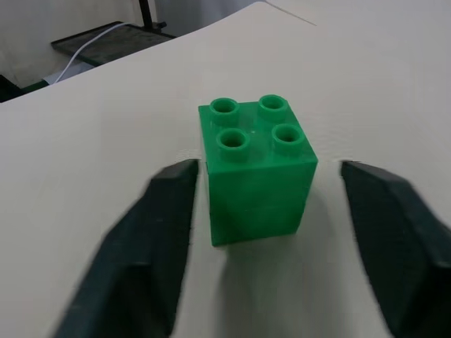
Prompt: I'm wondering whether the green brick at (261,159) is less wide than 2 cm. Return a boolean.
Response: false

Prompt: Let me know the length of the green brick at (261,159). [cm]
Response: Roughly 5.2 cm.

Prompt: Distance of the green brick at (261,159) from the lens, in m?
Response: That's 0.096 m.

